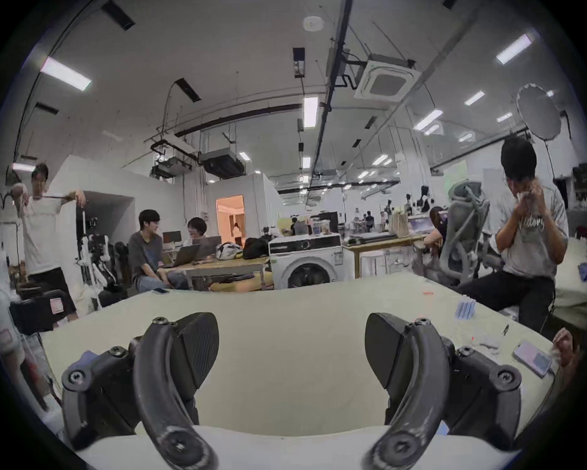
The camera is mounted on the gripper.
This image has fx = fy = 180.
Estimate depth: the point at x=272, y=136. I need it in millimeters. about 7016 mm
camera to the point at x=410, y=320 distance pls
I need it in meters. about 0.501 m
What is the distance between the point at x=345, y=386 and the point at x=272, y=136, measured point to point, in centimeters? about 824.3 cm
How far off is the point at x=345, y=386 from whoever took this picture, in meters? about 0.302 m
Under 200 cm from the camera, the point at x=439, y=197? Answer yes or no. no
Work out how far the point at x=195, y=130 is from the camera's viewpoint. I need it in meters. about 3.508 m
